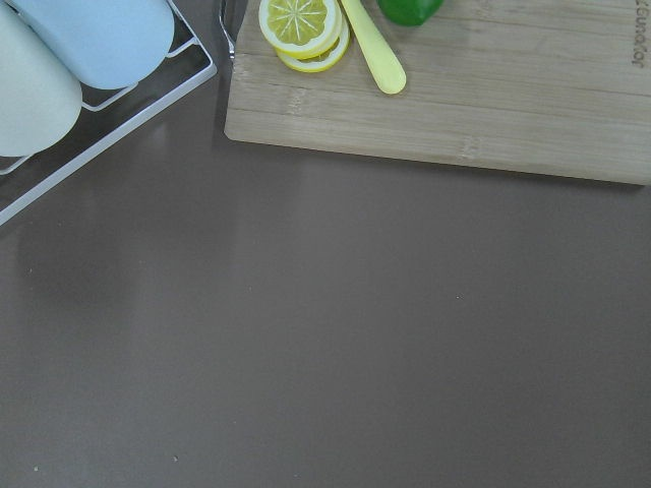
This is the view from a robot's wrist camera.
The spot at pixel [298, 185] lies at roughly 14.8 inches from the camera.
The spot at pixel [212, 371] has a depth from the camera of 14.5 inches.
distance from the spot at pixel [168, 272] to the spot at pixel [441, 61] is roughly 10.6 inches
The estimated distance from the spot at pixel [212, 371] to the spot at pixel [386, 386] is 5.3 inches.
The z-distance from the camera to the spot at pixel [441, 61] is 14.3 inches.
The estimated depth of the spot at pixel [386, 386] from the camera is 14.3 inches.
Measured point to point, the spot at pixel [515, 358] and the spot at pixel [298, 185] are 8.4 inches apart.
